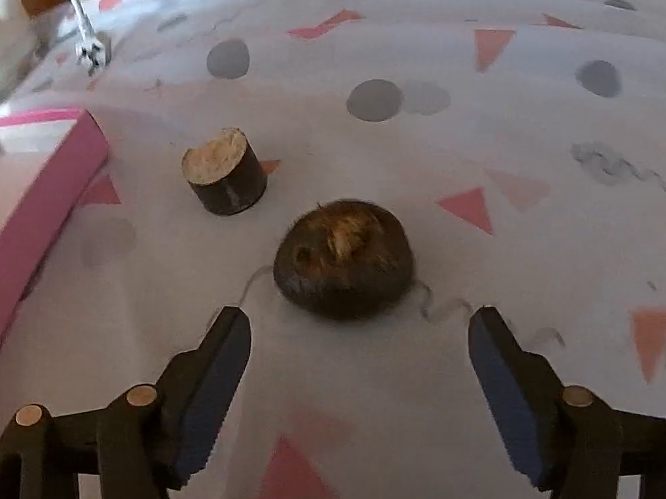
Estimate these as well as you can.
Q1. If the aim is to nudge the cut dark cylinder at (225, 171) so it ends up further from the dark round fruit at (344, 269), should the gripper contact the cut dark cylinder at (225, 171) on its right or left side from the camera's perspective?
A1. right

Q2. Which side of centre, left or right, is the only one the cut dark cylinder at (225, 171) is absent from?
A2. right

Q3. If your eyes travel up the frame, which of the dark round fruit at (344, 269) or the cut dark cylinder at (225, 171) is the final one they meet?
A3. the cut dark cylinder

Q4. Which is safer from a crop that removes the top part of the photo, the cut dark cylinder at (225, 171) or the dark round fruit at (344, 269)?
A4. the dark round fruit

